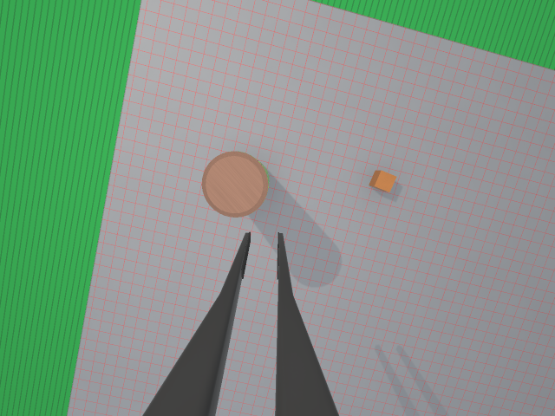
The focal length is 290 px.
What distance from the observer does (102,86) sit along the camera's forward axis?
1177 mm

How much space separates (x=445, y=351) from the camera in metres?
0.39

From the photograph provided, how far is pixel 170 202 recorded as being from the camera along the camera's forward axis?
14.18 inches

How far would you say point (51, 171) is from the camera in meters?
1.22

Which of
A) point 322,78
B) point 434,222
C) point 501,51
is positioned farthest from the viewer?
point 501,51

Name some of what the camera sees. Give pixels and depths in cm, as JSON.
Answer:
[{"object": "block", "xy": [382, 180], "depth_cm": 34.2}, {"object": "can", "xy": [235, 184], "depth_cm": 22.6}]

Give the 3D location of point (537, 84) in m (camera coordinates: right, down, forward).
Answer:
(0.317, -0.151, 0.352)

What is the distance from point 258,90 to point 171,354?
0.36 m

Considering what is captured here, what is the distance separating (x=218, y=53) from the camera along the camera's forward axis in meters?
0.34

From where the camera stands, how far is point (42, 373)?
133.2 cm

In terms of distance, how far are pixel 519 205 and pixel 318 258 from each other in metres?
0.27

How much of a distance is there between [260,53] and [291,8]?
6.2 centimetres

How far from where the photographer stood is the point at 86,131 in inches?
47.16

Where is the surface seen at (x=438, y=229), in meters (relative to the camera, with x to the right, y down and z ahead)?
(0.208, 0.027, 0.372)

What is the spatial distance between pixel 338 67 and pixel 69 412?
1.888ft

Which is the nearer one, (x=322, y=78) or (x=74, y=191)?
(x=322, y=78)

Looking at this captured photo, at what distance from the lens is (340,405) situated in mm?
401

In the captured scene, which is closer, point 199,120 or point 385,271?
point 199,120
